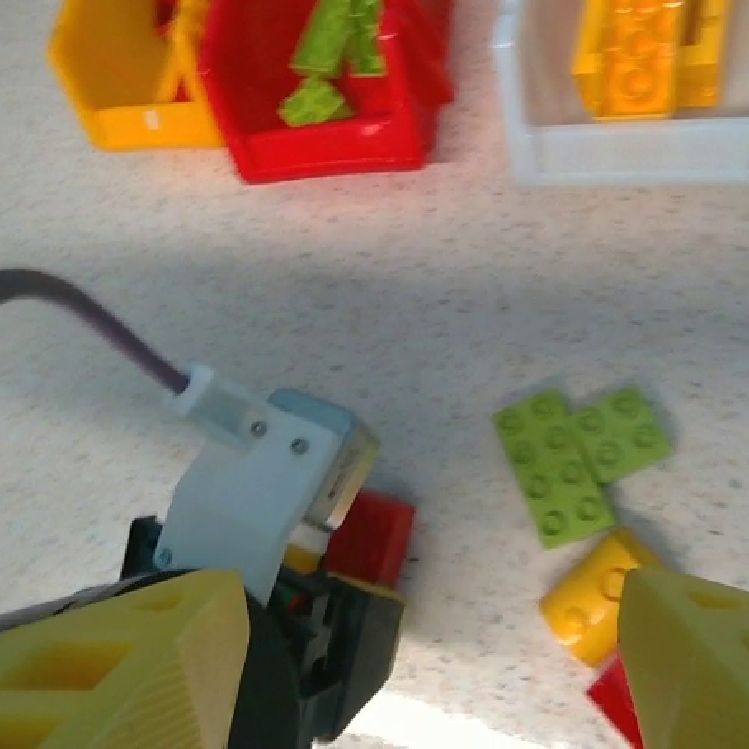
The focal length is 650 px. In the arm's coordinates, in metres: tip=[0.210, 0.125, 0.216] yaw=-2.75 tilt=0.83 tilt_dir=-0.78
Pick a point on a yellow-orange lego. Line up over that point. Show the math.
Yellow-orange lego: at (578, 609)
Going straight down, the gripper lands at: (612, 566)
Offset right in the image: about -0.014 m
Offset up in the image: about -0.017 m
Image right, in the arm's axes = (cos(yaw), sin(yaw)) = (cos(-2.75), sin(-2.75)) = (-0.924, -0.382)
Image up, in the arm's axes = (-sin(yaw), cos(yaw)) = (0.382, -0.924)
Move = offset right * image right + offset up * image up = -0.014 * (-0.924, -0.382) + (-0.017) * (0.382, -0.924) = (0.006, 0.021) m
Goal = tip + move = (0.210, 0.125) + (0.006, 0.021) = (0.216, 0.146) m
Length of the move = sqrt(0.006^2 + 0.021^2) = 0.022 m
Already lined up (within 0.02 m)? 0.022 >= 0.02, so no
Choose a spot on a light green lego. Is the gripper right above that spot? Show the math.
Light green lego: at (571, 508)
Going straight down, the gripper lands at: (612, 566)
Offset right in the image: about -0.016 m
Offset up in the image: about 0.023 m
Image right, in the arm's axes = (cos(yaw), sin(yaw)) = (cos(-2.75), sin(-2.75)) = (-0.924, -0.382)
Image up, in the arm's axes = (-sin(yaw), cos(yaw)) = (0.382, -0.924)
Move = offset right * image right + offset up * image up = -0.016 * (-0.924, -0.382) + 0.023 * (0.382, -0.924) = (0.024, -0.015) m
Goal = tip + move = (0.210, 0.125) + (0.024, -0.015) = (0.234, 0.110) m
Length of the move = sqrt(0.024^2 + (-0.015)^2) = 0.028 m
Lined up (within 0.02 m)? 0.028 >= 0.02, so no
